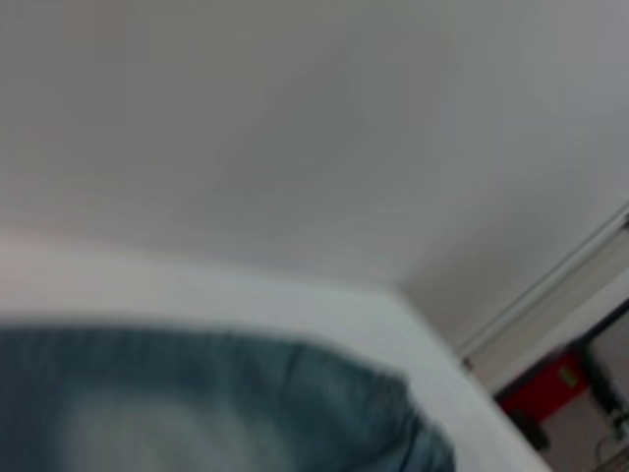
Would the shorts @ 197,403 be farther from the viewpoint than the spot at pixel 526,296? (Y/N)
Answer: N
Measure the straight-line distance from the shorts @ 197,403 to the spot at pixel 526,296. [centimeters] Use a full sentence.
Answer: The straight-line distance between the shorts @ 197,403 and the spot at pixel 526,296 is 106.8 centimeters.
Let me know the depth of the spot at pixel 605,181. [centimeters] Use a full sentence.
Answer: The distance from the camera to the spot at pixel 605,181 is 108.8 centimeters.
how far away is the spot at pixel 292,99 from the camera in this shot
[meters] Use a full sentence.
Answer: The camera is separated from the spot at pixel 292,99 by 0.490 meters.
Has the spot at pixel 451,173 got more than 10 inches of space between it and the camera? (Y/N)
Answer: Y
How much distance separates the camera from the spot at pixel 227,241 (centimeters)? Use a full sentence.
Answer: Measured from the camera, the spot at pixel 227,241 is 59.7 centimeters away.
